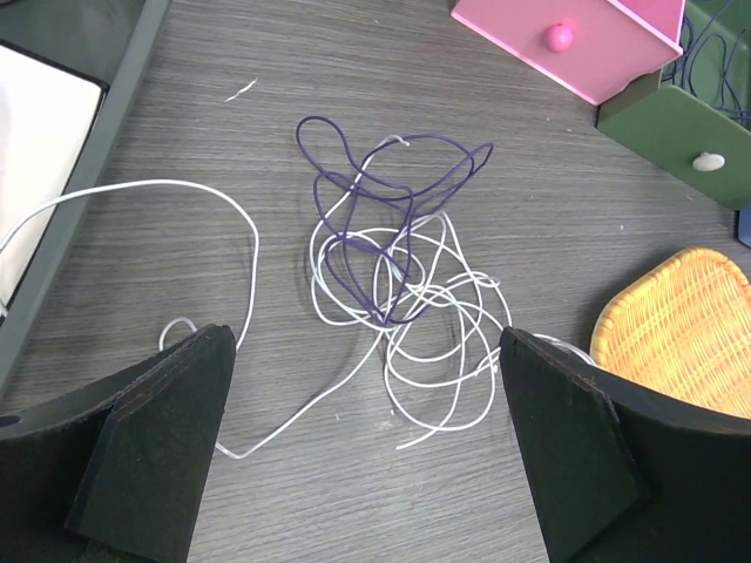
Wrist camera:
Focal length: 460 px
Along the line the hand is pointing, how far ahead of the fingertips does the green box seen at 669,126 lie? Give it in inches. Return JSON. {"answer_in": 9.4}
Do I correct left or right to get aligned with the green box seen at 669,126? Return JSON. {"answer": "right"}
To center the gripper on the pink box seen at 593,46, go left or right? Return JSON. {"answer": "right"}
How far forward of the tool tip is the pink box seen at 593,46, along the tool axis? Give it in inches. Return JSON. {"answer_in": 10.3}
